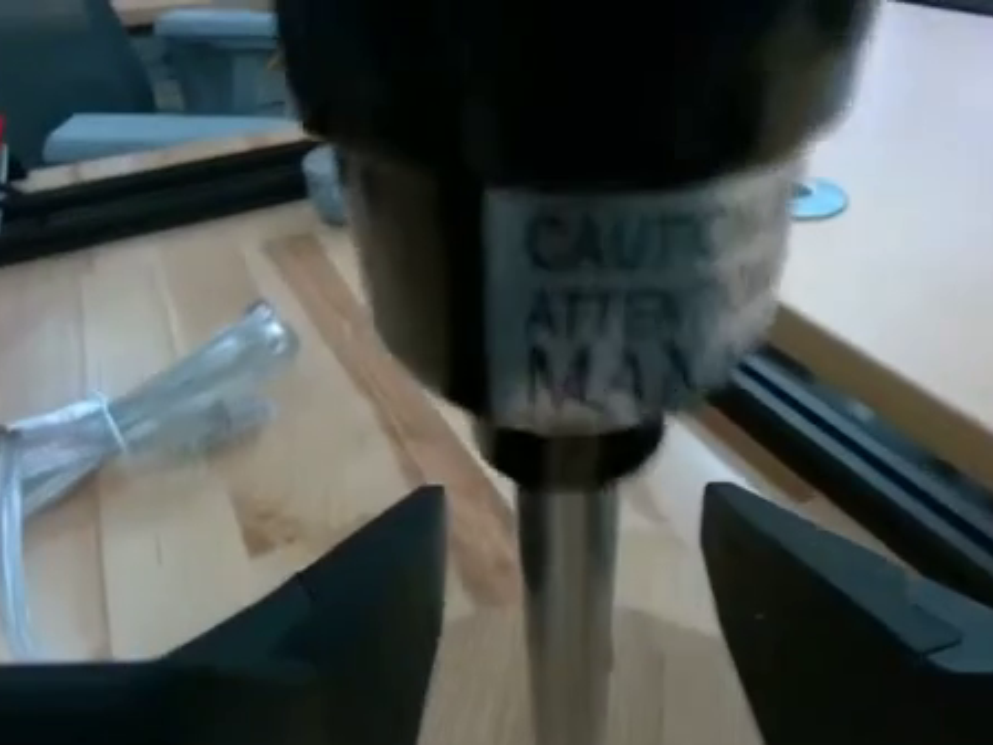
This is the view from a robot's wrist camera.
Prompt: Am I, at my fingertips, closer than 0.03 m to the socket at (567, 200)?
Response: No.

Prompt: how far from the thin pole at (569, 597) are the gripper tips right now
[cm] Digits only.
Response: 2.0

